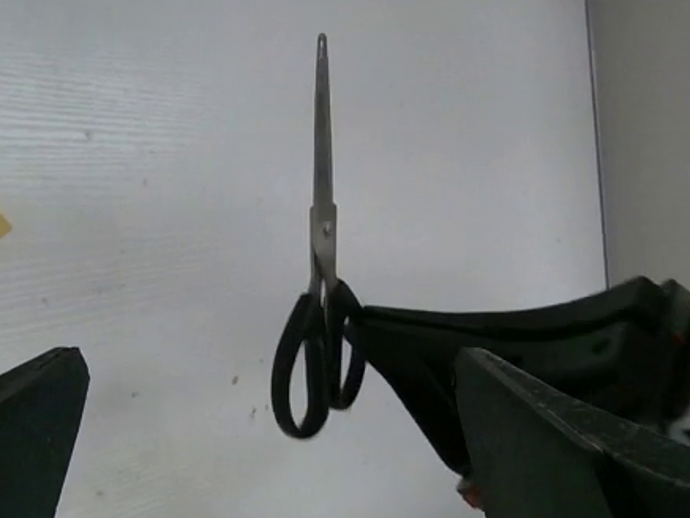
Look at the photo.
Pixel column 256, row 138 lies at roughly 16 inches from the camera.
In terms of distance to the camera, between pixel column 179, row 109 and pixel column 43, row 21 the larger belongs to pixel column 179, row 109.
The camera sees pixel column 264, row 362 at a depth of 16 inches.
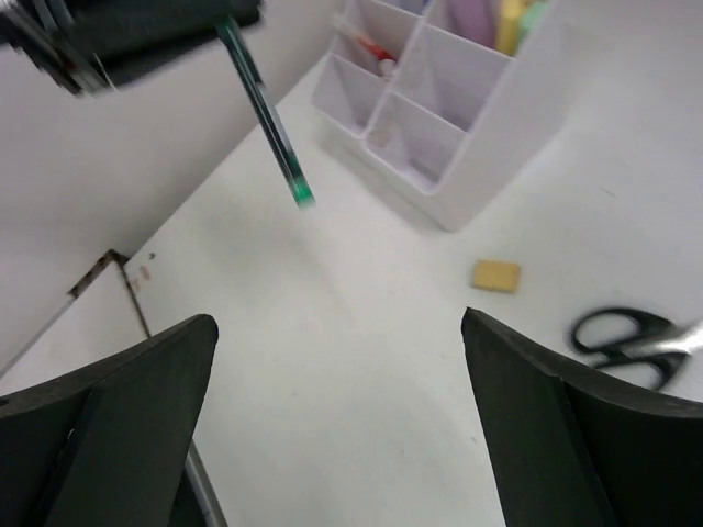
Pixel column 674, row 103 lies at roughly 13 inches from the camera.
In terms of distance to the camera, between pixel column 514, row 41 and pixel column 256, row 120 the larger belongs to pixel column 256, row 120.
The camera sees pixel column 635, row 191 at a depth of 13 inches.
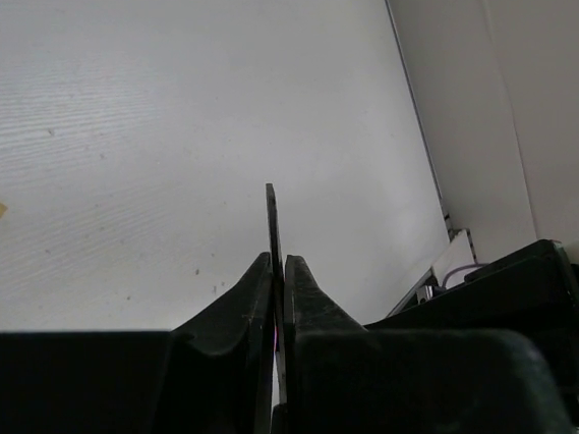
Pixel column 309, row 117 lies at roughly 21 inches from the camera.
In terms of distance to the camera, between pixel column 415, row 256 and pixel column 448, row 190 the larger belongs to pixel column 448, row 190.
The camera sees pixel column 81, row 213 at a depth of 13 inches.
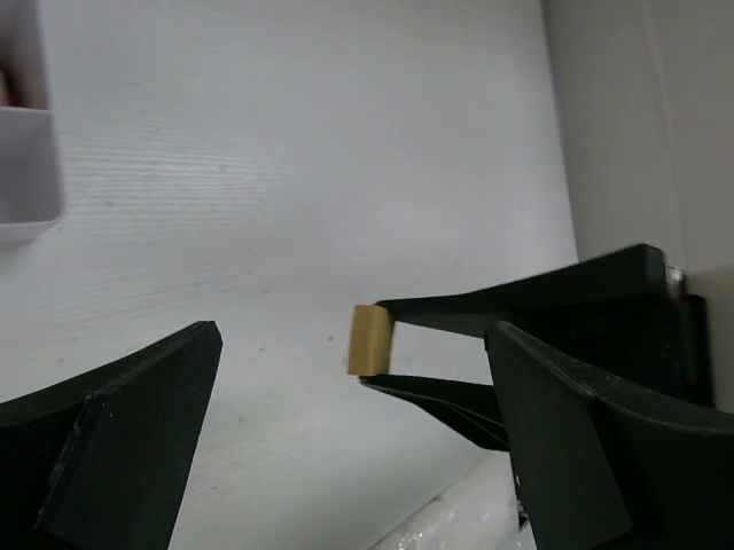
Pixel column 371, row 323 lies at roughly 8 inches from the camera.
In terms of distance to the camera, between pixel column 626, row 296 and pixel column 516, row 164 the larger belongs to pixel column 516, row 164.
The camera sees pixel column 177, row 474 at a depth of 5 inches.
